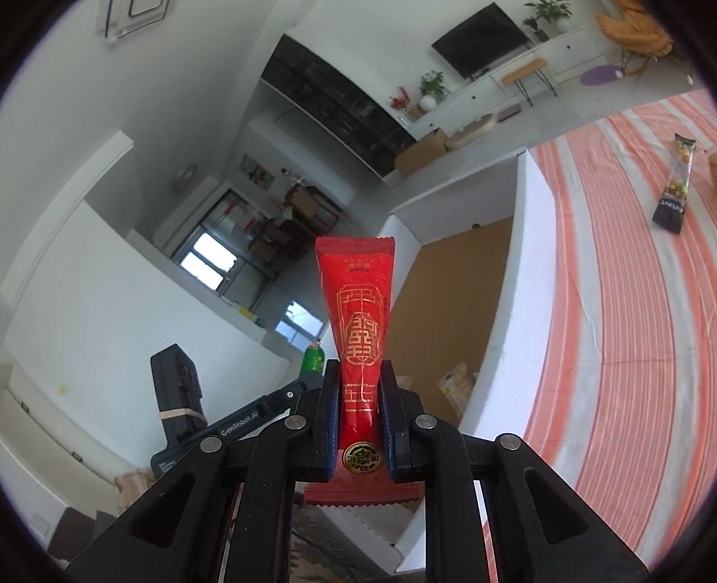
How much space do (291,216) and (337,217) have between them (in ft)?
2.439

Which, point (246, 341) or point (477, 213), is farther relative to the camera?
point (246, 341)

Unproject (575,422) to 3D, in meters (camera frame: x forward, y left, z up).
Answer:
(0.164, -0.192, -0.109)

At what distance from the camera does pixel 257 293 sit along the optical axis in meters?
4.881

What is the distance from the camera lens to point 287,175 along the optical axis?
4.289 meters

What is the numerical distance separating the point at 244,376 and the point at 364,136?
9.782 ft

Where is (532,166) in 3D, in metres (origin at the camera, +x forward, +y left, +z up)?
(0.286, -0.239, 0.176)

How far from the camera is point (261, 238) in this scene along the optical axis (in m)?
4.903

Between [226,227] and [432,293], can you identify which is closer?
[432,293]

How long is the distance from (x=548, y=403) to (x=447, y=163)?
8.426 ft

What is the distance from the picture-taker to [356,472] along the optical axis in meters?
0.088

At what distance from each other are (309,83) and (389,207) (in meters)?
1.905

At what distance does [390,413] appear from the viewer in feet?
0.293

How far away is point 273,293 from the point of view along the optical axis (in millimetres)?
4614

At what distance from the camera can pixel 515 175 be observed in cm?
31.9

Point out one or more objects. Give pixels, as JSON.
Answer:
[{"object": "red-and-white striped tablecloth", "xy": [628, 314]}]

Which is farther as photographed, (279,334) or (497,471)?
(279,334)

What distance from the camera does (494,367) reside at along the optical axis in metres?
0.172
